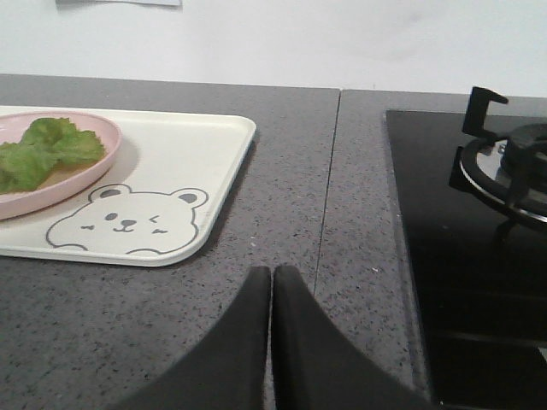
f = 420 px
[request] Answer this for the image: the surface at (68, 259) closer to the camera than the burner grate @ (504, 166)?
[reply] Yes.
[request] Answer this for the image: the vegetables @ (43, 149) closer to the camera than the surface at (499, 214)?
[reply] No.
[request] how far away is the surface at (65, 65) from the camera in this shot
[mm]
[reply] 707 mm.
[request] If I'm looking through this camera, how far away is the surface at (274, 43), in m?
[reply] 0.635 m.
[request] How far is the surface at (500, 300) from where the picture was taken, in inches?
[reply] 10.2 in.
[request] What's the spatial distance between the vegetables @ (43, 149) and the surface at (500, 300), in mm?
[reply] 388 mm.
